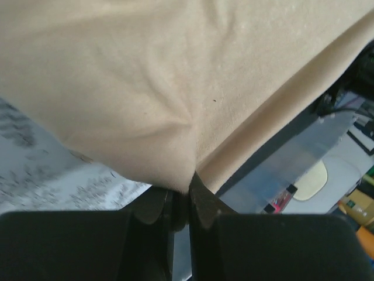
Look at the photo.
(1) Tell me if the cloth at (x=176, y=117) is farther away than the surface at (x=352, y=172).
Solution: No.
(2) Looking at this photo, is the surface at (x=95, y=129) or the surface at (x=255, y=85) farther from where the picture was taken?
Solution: surface at (x=255, y=85)
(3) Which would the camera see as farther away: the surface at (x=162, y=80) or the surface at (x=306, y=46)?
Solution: surface at (x=306, y=46)
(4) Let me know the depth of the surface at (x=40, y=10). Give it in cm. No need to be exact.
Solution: 8
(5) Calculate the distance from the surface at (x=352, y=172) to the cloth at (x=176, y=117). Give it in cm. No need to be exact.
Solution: 241
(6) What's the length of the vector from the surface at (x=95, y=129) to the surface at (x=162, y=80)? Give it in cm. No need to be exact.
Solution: 4
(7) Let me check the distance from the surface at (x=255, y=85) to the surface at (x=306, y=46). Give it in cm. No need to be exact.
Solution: 6
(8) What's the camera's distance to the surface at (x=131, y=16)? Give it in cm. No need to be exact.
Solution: 10
